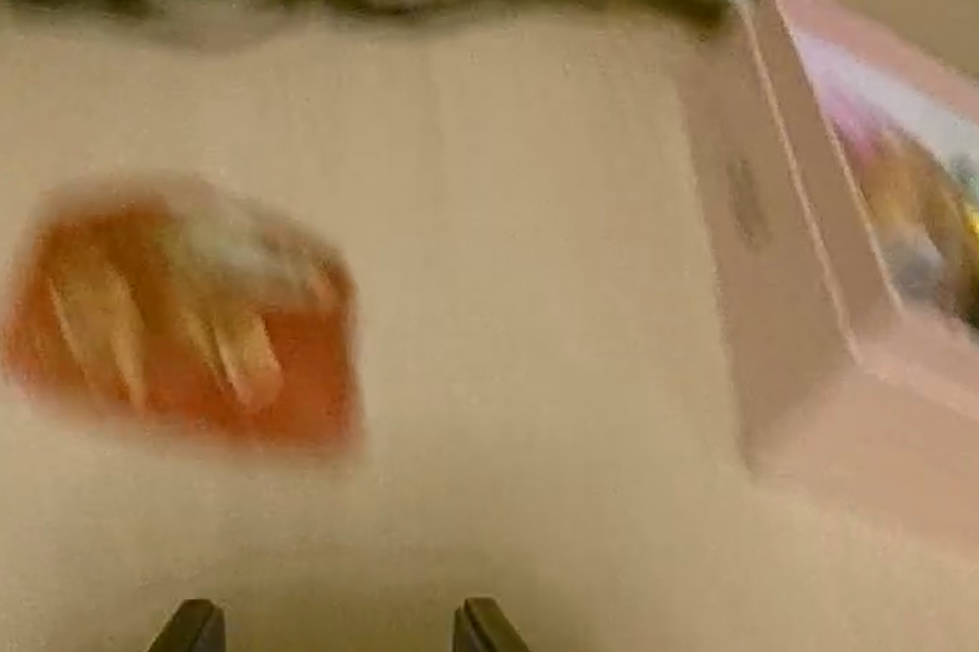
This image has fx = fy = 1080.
Someone sees this photo directly on a screen. Which half, right or left, should they look at to find the red packet located at (193, 309)?
Options: left | right
Answer: left
Turning the photo upside down by spinning it 180 degrees, on which side would the red packet located at (193, 309) appear, right or left?
Options: left | right
Answer: right
